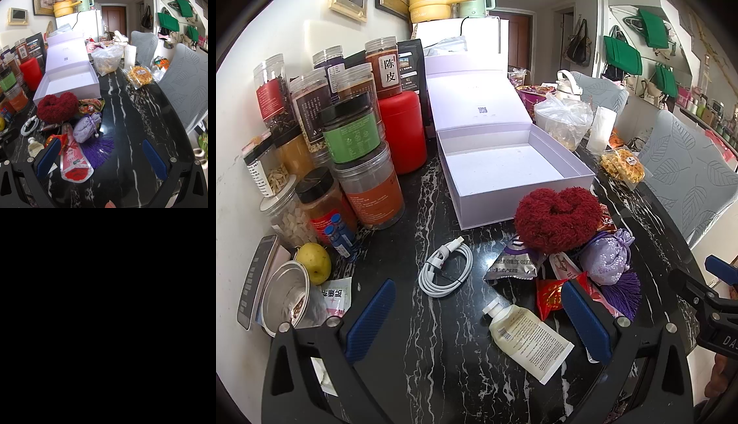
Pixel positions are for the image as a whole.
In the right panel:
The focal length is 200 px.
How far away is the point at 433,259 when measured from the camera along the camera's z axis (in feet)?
0.746

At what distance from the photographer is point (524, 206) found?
0.632ft

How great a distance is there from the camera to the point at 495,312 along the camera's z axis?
175mm

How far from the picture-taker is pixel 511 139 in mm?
436

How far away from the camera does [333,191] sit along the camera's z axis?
21.5 cm

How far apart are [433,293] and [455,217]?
0.403ft

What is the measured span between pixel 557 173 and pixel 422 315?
339 mm

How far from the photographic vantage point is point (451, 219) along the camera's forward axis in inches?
11.50

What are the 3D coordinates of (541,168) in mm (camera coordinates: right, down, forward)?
(130, -104, 376)

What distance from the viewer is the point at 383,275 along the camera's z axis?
22.7 cm

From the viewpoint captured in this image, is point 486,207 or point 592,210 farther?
point 486,207

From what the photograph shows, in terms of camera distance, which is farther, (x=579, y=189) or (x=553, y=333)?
(x=579, y=189)

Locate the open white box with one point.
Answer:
(510, 170)

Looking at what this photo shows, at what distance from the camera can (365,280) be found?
0.220 m

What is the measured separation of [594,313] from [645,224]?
0.339 meters

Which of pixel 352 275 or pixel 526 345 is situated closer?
pixel 526 345

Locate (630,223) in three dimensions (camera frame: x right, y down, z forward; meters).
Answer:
(0.275, 0.005, 0.280)

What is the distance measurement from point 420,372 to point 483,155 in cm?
39.2
